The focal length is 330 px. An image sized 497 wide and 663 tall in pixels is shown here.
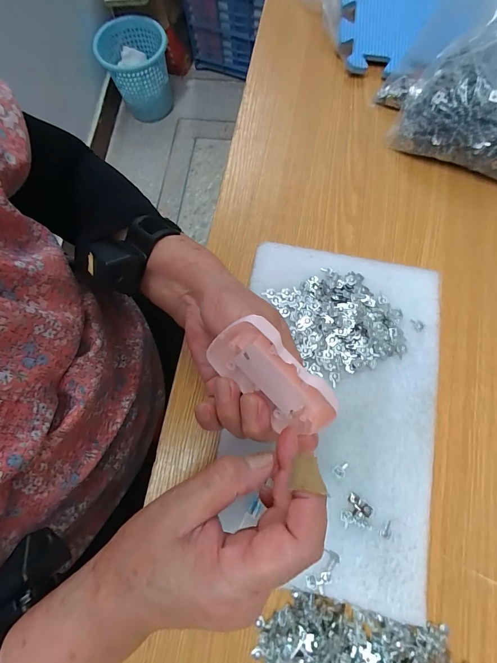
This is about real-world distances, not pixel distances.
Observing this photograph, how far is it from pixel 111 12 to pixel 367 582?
6.218 feet

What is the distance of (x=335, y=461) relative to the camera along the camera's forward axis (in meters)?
0.287

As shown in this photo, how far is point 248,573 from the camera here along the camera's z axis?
5.90 inches

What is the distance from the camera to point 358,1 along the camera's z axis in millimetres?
418

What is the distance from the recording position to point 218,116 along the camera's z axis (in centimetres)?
145.1

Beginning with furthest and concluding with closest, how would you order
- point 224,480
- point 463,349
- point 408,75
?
point 408,75
point 463,349
point 224,480

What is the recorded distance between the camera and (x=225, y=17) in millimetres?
1286

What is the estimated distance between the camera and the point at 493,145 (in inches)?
12.96

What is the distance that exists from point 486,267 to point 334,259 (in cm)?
16.0

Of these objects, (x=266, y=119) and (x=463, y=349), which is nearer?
(x=463, y=349)

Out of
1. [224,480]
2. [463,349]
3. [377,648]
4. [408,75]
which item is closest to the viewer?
[224,480]

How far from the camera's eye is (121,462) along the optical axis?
1.199 ft

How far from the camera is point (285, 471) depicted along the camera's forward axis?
0.192 m

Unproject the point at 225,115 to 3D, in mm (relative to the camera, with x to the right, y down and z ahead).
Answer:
(-101, -959, 1453)

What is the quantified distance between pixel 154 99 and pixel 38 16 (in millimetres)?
471

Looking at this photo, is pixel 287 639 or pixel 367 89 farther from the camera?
pixel 367 89

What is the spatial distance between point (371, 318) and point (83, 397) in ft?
0.897

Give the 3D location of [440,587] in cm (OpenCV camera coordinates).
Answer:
(15.9, 21.3, 27.1)

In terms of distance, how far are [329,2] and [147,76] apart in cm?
111.1

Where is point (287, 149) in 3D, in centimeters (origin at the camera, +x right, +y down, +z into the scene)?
(4.7, -21.9, 39.3)

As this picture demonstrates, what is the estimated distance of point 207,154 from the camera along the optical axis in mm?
1368

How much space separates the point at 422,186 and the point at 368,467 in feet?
1.016

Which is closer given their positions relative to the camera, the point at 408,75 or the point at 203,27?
the point at 408,75
